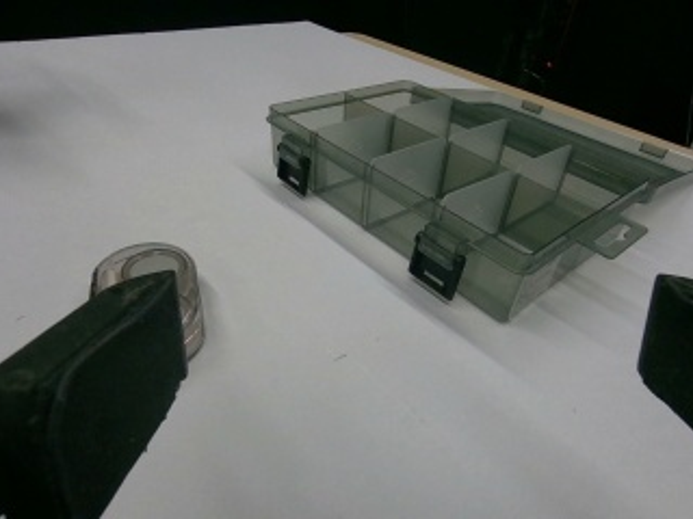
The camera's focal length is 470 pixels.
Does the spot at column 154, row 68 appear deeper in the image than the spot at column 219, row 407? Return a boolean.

true

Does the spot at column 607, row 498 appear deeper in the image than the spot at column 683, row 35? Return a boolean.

false

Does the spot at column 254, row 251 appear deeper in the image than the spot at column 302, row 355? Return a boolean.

true

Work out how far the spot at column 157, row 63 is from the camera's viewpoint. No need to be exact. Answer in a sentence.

Along the camera's viewing axis, the spot at column 157, row 63 is 49 cm out.

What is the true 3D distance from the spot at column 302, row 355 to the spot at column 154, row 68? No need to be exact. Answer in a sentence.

A straight line from the spot at column 302, row 355 to the spot at column 154, row 68 would be 41 cm long.

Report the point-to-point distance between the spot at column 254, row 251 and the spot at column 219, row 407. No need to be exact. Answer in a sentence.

A straight line from the spot at column 254, row 251 to the spot at column 219, row 407 would be 9 cm long.

